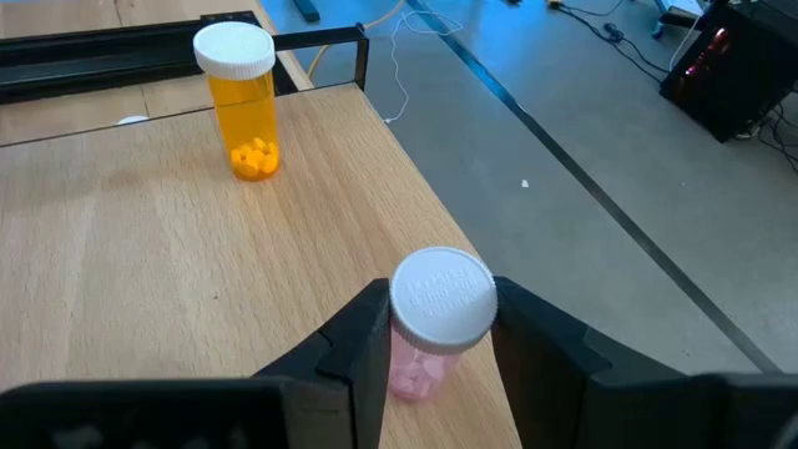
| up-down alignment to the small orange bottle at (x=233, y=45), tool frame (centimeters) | up 6.5 |
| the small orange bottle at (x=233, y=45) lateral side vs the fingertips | left |
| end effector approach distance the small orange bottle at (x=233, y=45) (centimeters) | 5.4 |
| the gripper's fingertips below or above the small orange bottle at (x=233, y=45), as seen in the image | below |
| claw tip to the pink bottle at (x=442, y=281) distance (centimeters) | 1.1 |
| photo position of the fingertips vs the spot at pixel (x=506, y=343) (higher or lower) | higher |
